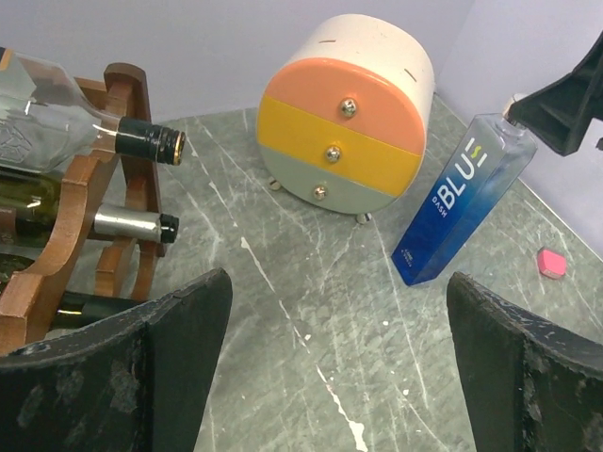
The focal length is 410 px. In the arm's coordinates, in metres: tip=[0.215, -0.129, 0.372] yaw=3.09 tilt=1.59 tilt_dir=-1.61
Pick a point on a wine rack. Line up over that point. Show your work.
Wine rack: pixel (24, 314)
Where the gripper would land: below the image
Gap right in the image ~ -0.140 m
Gap up in the image ~ 0.015 m
Image right, in the arm's axes = (cos(yaw), sin(yaw)) = (cos(3.09), sin(3.09)) = (-0.999, 0.052)
Image up, in the arm's axes = (-sin(yaw), cos(yaw)) = (-0.052, -0.999)
Move = gap right * image right + gap up * image up = -0.140 * (-0.999, 0.052) + 0.015 * (-0.052, -0.999) = (0.139, -0.022) m
Goal = tip + move = (0.215, -0.129) + (0.139, -0.022) = (0.354, -0.151) m
Distance to move = sqrt(0.139**2 + (-0.022)**2) = 0.141 m
Lined up to begin with (within 0.02 m)? 0.141 >= 0.02, so no
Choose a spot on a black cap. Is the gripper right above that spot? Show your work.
Black cap: pixel (171, 221)
Where the gripper would land: below the image
Gap right in the image ~ -0.119 m
Gap up in the image ~ 0.174 m
Image right, in the arm's axes = (cos(yaw), sin(yaw)) = (cos(3.09), sin(3.09)) = (-0.999, 0.052)
Image up, in the arm's axes = (-sin(yaw), cos(yaw)) = (-0.052, -0.999)
Move = gap right * image right + gap up * image up = -0.119 * (-0.999, 0.052) + 0.174 * (-0.052, -0.999) = (0.110, -0.180) m
Goal = tip + move = (0.215, -0.129) + (0.110, -0.180) = (0.325, -0.309) m
Distance to move = sqrt(0.110**2 + (-0.180)**2) = 0.211 m
Lined up (within 0.02 m)? 0.211 >= 0.02, so no
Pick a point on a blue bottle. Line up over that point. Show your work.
Blue bottle: pixel (495, 151)
Where the gripper would land: below the image
Gap right in the image ~ 0.186 m
Gap up in the image ~ 0.258 m
Image right, in the arm's axes = (cos(yaw), sin(yaw)) = (cos(3.09), sin(3.09)) = (-0.999, 0.052)
Image up, in the arm's axes = (-sin(yaw), cos(yaw)) = (-0.052, -0.999)
Move = gap right * image right + gap up * image up = 0.186 * (-0.999, 0.052) + 0.258 * (-0.052, -0.999) = (-0.199, -0.248) m
Goal = tip + move = (0.215, -0.129) + (-0.199, -0.248) = (0.016, -0.377) m
Distance to move = sqrt((-0.199)**2 + (-0.248)**2) = 0.318 m
Lined up to begin with (within 0.02 m)? 0.318 >= 0.02, so no
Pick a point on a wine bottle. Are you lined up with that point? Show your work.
Wine bottle: pixel (29, 121)
Where the gripper would land: below the image
Gap right in the image ~ -0.196 m
Gap up in the image ~ 0.143 m
Image right, in the arm's axes = (cos(yaw), sin(yaw)) = (cos(3.09), sin(3.09)) = (-0.999, 0.052)
Image up, in the arm's axes = (-sin(yaw), cos(yaw)) = (-0.052, -0.999)
Move = gap right * image right + gap up * image up = -0.196 * (-0.999, 0.052) + 0.143 * (-0.052, -0.999) = (0.188, -0.153) m
Goal = tip + move = (0.215, -0.129) + (0.188, -0.153) = (0.403, -0.282) m
Distance to move = sqrt(0.188**2 + (-0.153)**2) = 0.242 m
Lined up (within 0.02 m)? 0.242 >= 0.02, so no
